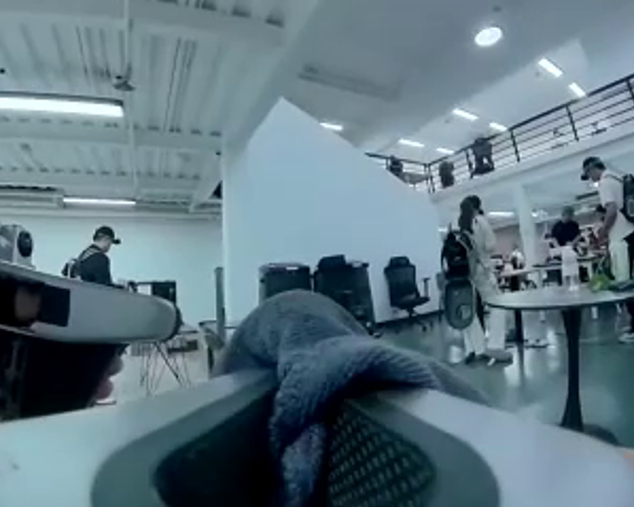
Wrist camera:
farther from camera: point (x=363, y=247) or point (x=200, y=145)? point (x=363, y=247)
Tell me how far into the scene point (x=278, y=79) sits, measured from the camera. 2.23 m
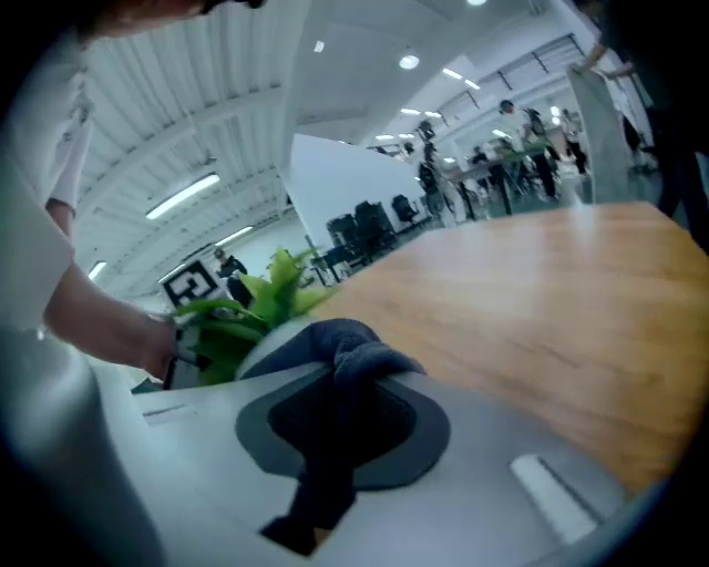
farther from camera: point (x=298, y=169) or point (x=458, y=334)? point (x=298, y=169)
Tell me how far into the scene point (x=394, y=172) sits, measured from the camera. 4.65 m
